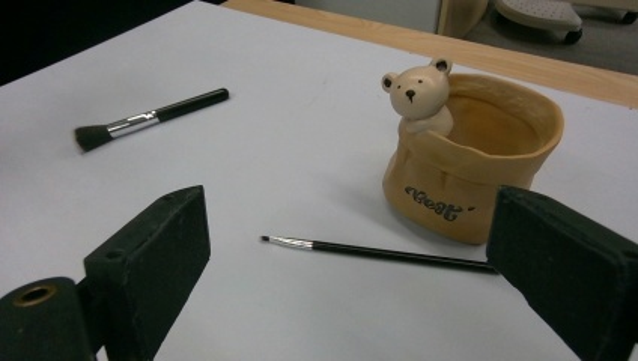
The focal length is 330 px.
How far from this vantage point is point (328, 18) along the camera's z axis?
49.7 cm

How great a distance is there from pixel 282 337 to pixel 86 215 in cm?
18.4

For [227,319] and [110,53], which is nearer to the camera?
[227,319]

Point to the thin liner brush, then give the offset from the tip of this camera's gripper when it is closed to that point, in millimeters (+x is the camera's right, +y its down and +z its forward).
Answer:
(376,250), offset (28, 37, 91)

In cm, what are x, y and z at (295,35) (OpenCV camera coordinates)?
(-2.9, -18.9, 42.5)

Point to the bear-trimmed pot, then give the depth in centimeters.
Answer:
(473, 160), 15.2 centimeters

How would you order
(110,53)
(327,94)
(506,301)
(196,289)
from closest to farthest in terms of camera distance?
(506,301), (196,289), (327,94), (110,53)

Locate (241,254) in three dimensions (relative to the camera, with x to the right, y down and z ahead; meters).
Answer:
(-0.050, 0.049, 0.213)

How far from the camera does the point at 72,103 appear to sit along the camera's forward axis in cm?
36.4

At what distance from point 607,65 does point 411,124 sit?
66.31 inches

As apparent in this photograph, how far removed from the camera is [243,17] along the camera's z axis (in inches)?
19.07

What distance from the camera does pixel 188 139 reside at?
0.30 metres

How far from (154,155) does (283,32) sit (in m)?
0.25

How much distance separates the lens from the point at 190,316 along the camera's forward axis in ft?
0.62

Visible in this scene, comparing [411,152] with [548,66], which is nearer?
[411,152]

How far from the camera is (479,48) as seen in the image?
1.290ft

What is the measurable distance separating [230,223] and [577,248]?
0.20 m

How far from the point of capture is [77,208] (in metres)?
0.26

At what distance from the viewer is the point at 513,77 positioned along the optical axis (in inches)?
13.65
